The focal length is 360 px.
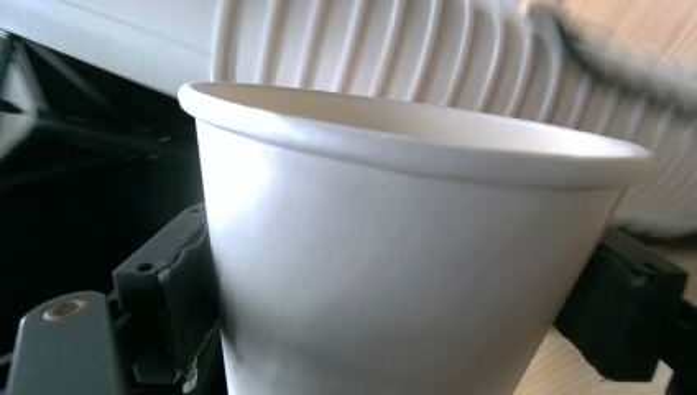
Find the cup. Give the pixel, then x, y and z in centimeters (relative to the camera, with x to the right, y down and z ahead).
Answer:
[411, 247], at (0.9, 0.7, 5.0)

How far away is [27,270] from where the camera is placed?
1.463 meters

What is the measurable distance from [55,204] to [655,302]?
1954 millimetres

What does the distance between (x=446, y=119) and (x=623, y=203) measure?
12.0 cm

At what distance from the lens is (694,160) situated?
15.7 cm

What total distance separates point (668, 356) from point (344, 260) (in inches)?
2.40

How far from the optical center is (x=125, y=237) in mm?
1567

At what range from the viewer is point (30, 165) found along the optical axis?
1508mm

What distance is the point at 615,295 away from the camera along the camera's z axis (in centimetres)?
6.6

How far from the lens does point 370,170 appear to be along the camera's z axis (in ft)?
0.151

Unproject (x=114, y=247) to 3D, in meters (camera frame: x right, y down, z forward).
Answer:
(-1.022, 0.222, 1.555)

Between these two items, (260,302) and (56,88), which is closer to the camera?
(260,302)

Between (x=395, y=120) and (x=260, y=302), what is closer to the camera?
(x=260, y=302)

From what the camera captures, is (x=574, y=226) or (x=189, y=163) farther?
(x=189, y=163)

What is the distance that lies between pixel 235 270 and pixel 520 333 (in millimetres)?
52

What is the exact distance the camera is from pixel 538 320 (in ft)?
0.210

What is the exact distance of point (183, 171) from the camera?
63.50 inches

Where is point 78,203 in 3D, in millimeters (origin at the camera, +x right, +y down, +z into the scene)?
(-1167, 27, 1536)
